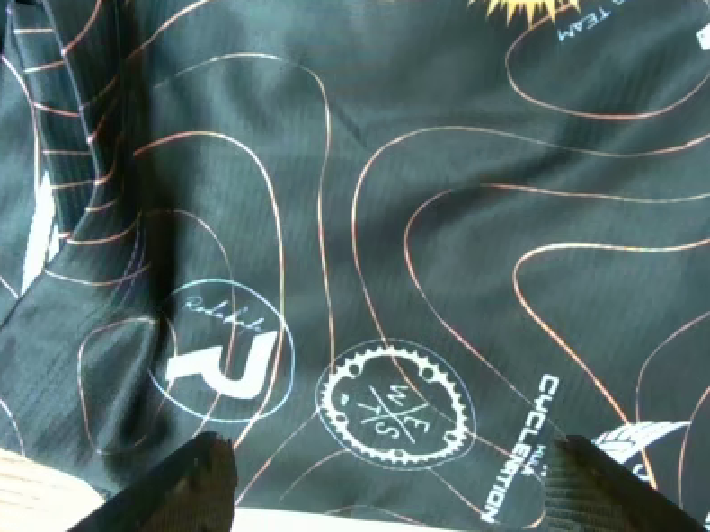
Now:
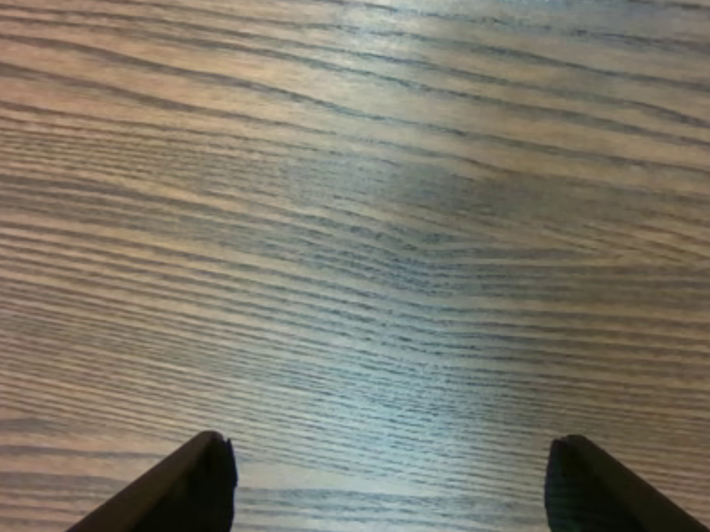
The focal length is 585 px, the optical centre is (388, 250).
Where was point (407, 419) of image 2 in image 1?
hidden
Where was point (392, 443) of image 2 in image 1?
hidden
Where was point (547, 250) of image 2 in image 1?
hidden
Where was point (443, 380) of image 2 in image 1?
hidden
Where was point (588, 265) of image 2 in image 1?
out of view
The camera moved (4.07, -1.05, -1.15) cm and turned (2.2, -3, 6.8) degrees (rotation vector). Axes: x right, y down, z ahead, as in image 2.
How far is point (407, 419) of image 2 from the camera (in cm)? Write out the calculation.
In image 1: hidden, so can't triangulate
Depth by eye ≈ 19.0 cm
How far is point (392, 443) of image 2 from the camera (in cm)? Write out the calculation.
In image 1: hidden, so can't triangulate
Depth by eye ≈ 19.3 cm
